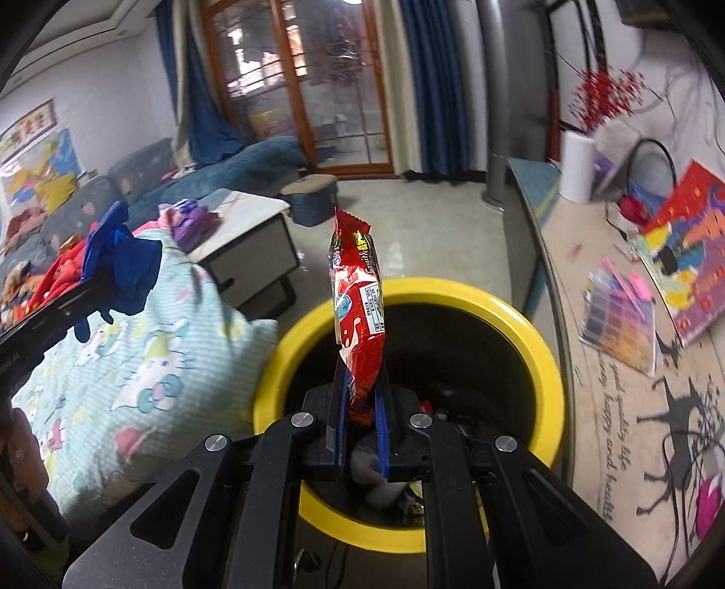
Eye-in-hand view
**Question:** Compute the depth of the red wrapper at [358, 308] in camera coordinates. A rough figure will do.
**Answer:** The red wrapper at [358, 308] sits about 12cm away.

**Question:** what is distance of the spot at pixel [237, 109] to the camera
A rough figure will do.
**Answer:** About 209cm from the camera.

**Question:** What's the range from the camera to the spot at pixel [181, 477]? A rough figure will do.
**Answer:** That's 5cm.

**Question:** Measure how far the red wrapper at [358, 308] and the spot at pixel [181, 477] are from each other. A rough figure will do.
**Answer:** ~9cm

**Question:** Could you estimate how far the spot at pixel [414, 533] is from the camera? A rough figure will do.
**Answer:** The camera is 13cm from the spot at pixel [414, 533].

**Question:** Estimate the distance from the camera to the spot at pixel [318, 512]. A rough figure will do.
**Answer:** It's about 15cm away.

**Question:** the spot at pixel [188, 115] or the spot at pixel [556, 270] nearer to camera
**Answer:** The nearer one is the spot at pixel [556, 270].

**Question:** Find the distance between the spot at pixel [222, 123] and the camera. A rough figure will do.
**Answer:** Estimated at 200cm.

